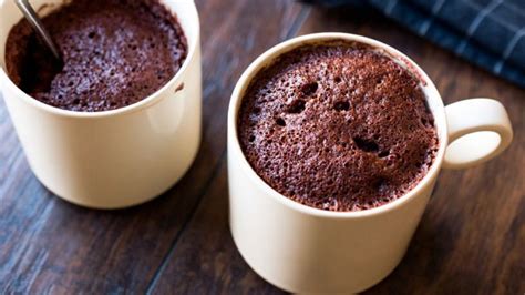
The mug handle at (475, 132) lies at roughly 489 mm from the camera.
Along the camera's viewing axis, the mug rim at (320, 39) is 500 mm out.
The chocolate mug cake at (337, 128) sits 474 mm from the camera.
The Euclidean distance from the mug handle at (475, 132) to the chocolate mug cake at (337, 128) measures 57 mm.
